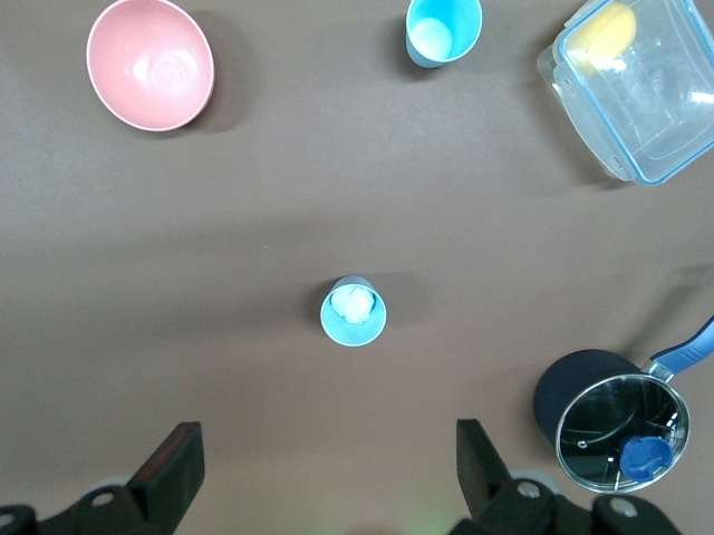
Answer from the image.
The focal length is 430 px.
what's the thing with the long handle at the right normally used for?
heating or cooking food
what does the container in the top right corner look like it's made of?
It looks like clear plastic.
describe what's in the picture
A gray surface seen from above with a pink bowl, two light blue cups (one holding something white), a clear container with a yellow item in it, a dark blue pot with a glass lid, and black gripper parts along the bottom edge.
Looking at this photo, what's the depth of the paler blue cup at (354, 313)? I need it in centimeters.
Approx. 55.2 centimetres
